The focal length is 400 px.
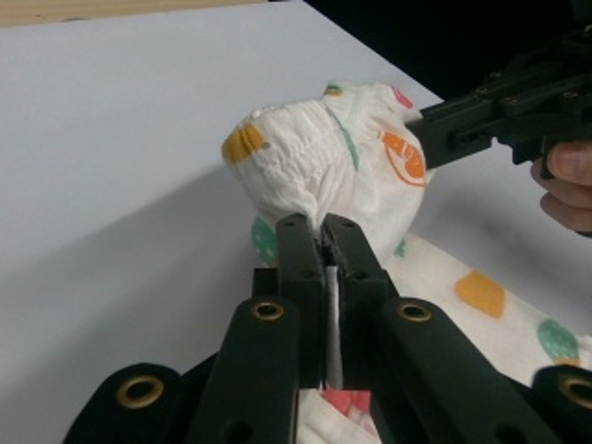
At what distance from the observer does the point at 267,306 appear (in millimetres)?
74

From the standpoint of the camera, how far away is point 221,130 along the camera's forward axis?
241 millimetres

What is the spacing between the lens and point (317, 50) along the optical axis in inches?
14.71

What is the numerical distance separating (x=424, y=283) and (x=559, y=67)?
12.9 centimetres

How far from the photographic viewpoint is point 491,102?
190 mm

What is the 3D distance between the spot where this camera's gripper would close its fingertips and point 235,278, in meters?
0.071

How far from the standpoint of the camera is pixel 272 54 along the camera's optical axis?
0.333m

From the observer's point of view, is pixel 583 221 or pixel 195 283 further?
pixel 583 221

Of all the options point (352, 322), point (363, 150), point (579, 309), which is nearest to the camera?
point (352, 322)

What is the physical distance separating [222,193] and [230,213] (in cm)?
1.4

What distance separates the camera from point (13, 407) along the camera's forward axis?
115 millimetres

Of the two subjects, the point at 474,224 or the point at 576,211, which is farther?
the point at 474,224

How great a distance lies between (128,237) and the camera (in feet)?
0.549

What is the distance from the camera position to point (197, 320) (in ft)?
0.511

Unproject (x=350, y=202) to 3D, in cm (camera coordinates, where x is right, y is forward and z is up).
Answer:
(1.8, 13.6, 0.7)

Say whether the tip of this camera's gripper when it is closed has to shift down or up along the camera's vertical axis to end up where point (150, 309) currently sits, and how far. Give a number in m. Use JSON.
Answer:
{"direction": "down", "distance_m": 0.026}

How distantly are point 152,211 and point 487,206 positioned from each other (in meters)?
0.242

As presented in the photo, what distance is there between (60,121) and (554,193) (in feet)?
0.895

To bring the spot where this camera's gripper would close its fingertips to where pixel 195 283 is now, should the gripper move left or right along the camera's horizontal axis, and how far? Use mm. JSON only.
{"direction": "left", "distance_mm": 47}

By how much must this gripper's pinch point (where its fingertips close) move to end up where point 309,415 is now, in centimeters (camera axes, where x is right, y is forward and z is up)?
(0.0, 2.7, -6.0)

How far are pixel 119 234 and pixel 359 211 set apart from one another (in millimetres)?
101

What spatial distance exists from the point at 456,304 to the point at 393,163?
0.343 feet

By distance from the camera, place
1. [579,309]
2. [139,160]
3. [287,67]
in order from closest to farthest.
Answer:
[139,160] → [579,309] → [287,67]

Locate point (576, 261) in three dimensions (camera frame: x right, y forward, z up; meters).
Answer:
(0.206, 0.303, -0.029)

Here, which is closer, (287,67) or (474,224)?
(474,224)

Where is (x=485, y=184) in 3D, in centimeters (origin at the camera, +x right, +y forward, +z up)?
(15.1, 32.7, 3.0)

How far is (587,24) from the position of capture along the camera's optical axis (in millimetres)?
228
